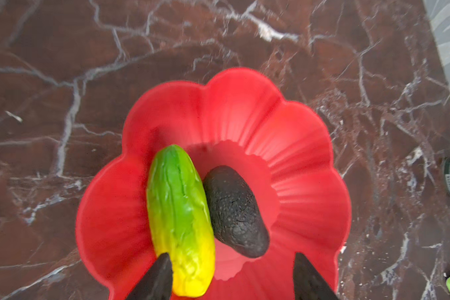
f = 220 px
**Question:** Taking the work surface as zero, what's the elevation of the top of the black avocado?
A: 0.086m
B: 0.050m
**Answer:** B

